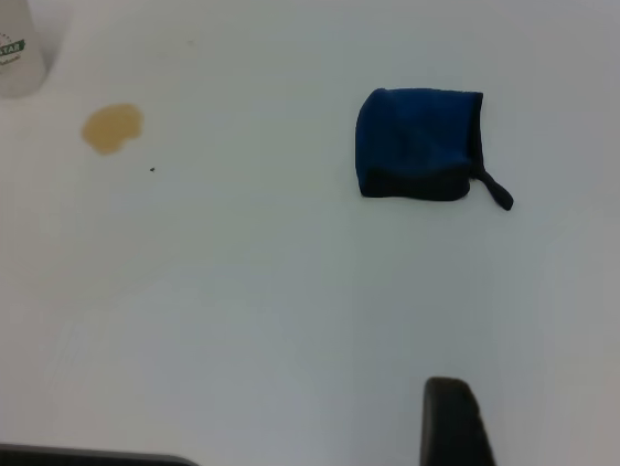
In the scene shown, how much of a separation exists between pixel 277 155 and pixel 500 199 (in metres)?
0.20

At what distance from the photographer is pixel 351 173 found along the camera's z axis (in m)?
0.60

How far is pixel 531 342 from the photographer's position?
1.683ft

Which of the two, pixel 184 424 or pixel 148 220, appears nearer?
pixel 184 424

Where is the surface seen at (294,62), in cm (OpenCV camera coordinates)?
(-1.6, -17.0, 67.3)

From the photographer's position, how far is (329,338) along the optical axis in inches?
20.28

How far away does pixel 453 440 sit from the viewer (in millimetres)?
100

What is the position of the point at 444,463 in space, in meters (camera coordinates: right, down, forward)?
(0.019, 0.032, 0.094)

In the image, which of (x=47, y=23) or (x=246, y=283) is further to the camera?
(x=47, y=23)

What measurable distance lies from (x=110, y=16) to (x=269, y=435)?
0.47 metres

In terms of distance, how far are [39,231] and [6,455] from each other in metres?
0.18

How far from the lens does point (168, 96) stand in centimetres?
64.8

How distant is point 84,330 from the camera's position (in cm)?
51.9

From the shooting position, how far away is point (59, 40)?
27.07 inches

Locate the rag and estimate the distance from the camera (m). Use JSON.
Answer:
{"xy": [419, 143], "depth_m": 0.609}

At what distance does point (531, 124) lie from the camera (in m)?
0.63

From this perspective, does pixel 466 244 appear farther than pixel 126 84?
No

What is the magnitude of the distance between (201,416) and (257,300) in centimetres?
9.9
